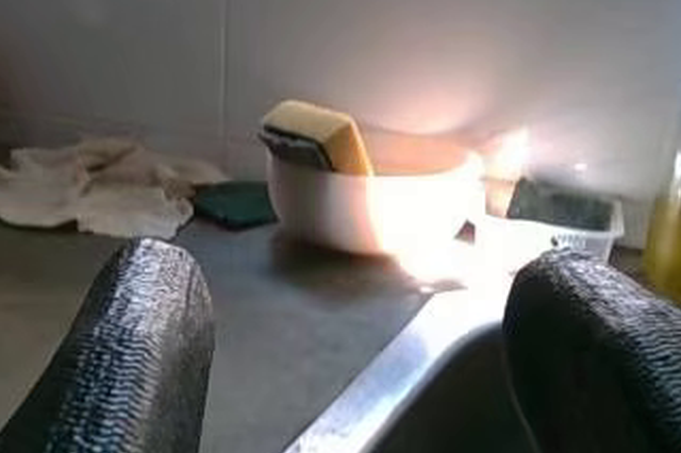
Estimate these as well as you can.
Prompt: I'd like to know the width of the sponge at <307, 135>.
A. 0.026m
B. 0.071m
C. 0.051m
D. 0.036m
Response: D. 0.036m

